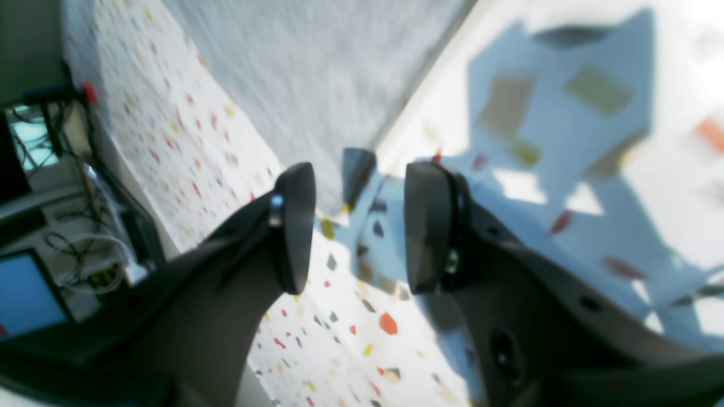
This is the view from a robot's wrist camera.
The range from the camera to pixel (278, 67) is six inches.
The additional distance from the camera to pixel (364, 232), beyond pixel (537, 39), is three inches.
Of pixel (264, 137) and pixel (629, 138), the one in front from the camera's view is pixel (629, 138).
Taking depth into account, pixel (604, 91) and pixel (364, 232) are four inches apart.
